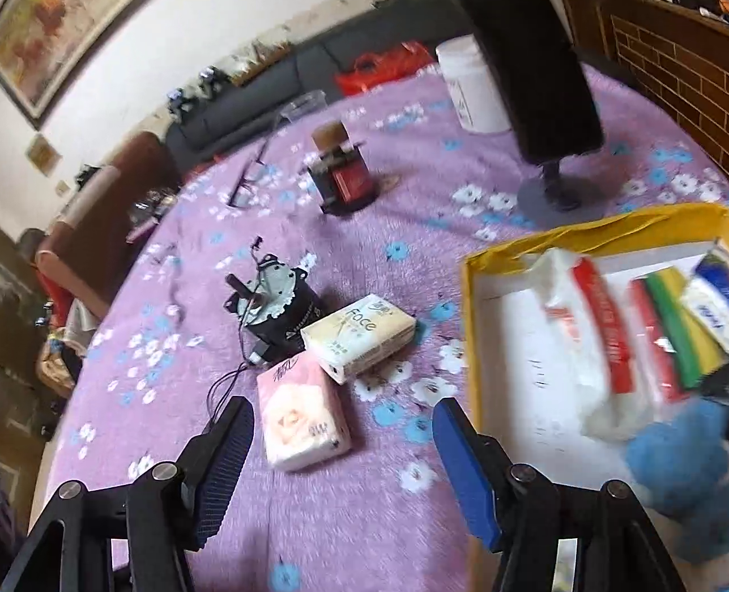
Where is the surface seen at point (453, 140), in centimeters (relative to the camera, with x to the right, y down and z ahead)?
(10.9, -18.6, 38.0)

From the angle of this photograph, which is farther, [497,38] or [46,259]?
[46,259]

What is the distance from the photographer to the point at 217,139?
1.428m

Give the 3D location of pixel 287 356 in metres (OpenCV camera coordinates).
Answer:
(-0.064, 0.050, 0.281)

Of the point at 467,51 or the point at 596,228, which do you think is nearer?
the point at 596,228

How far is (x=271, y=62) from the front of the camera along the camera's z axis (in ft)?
4.032

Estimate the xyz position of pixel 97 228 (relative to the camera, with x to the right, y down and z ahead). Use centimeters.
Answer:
(-117.6, -32.1, 119.6)

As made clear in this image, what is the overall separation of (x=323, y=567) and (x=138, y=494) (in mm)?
165

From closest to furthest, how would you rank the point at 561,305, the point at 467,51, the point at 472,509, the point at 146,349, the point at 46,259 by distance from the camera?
1. the point at 472,509
2. the point at 561,305
3. the point at 467,51
4. the point at 146,349
5. the point at 46,259

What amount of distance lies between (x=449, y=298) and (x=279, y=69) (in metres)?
1.454

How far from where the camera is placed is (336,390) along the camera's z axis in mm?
234

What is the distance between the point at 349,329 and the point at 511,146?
271 millimetres

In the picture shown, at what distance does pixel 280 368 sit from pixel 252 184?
0.415 meters

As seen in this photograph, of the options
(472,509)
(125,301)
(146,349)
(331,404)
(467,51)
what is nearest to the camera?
(472,509)

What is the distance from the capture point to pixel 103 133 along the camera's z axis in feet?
5.045

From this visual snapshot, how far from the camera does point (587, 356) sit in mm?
139

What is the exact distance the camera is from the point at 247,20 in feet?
3.958

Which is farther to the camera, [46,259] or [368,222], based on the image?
[46,259]

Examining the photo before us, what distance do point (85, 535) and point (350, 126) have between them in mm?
593

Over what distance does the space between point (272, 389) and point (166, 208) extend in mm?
1596

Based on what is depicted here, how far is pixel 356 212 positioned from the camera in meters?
0.361

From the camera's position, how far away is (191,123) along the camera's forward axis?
140.1cm

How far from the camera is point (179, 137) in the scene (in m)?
1.435
